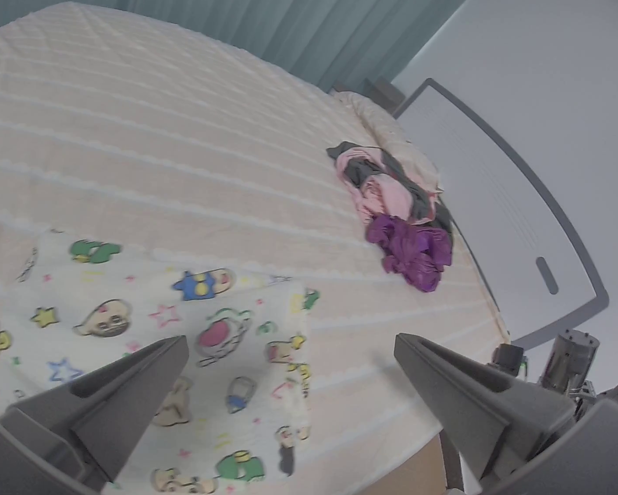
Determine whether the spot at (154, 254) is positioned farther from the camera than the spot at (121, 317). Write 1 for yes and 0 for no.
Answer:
1
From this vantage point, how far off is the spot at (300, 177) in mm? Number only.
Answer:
471
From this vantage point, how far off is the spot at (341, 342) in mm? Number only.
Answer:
318
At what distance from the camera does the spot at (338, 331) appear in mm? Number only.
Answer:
325
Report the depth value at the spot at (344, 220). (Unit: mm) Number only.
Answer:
482
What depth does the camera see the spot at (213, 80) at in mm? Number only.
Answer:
504
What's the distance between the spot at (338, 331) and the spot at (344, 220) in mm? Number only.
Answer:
241
